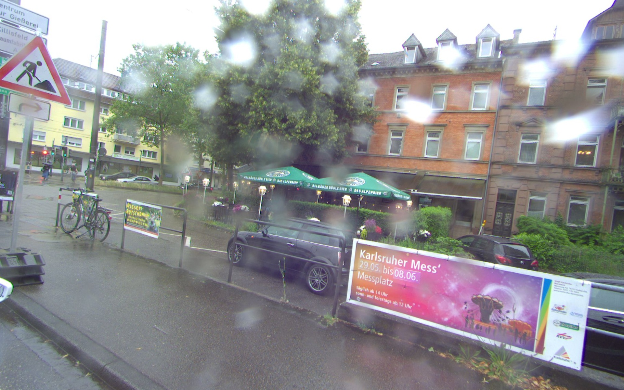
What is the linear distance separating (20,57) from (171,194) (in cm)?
3467

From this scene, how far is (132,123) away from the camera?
107 feet

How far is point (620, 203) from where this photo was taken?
1942cm

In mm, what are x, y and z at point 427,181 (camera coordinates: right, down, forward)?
(8303, -1546, 23294)

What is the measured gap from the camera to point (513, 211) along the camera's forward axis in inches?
848

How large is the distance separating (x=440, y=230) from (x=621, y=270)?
8.27 metres

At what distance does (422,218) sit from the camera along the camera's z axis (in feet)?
39.2

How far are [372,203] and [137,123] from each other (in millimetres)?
24890

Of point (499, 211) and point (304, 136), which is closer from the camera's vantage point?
point (304, 136)

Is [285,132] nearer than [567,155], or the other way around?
[285,132]

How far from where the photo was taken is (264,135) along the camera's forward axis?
1792 cm

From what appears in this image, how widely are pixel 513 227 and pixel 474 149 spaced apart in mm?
5793

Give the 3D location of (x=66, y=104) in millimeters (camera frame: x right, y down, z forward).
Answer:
(-3250, -1262, 4226)

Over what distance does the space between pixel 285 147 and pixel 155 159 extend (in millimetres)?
44170

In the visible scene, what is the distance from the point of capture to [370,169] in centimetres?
2630

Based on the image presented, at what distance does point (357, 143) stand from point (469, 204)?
9506 mm

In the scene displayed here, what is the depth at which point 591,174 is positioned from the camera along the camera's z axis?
19.6m

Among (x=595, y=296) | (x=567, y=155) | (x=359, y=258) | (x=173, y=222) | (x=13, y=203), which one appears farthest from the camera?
(x=567, y=155)

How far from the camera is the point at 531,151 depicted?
70.8 feet

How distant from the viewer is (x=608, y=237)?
18004 millimetres

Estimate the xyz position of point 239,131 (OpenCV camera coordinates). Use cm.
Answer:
(-515, -480, 2219)

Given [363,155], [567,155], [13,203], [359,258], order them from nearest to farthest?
[359,258], [13,203], [567,155], [363,155]

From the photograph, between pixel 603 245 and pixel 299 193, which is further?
pixel 299 193
